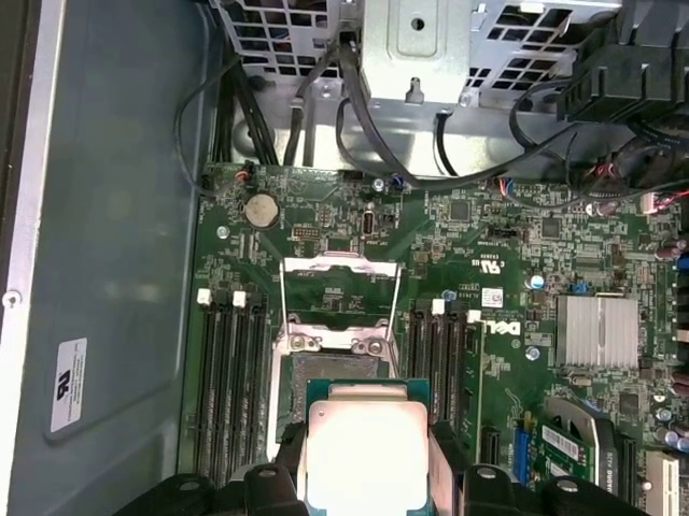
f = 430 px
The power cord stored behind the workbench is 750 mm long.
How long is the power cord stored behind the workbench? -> 750 mm
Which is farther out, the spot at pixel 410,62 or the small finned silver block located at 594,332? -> The small finned silver block located at 594,332
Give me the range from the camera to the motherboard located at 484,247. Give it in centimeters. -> 26.6 centimetres
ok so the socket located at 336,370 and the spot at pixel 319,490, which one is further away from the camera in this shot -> The socket located at 336,370
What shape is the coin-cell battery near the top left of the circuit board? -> The battery is round, like a coin.
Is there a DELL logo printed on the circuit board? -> Yes, there is.
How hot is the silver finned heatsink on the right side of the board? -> I can't tell the heatsink's temperature from a photo.
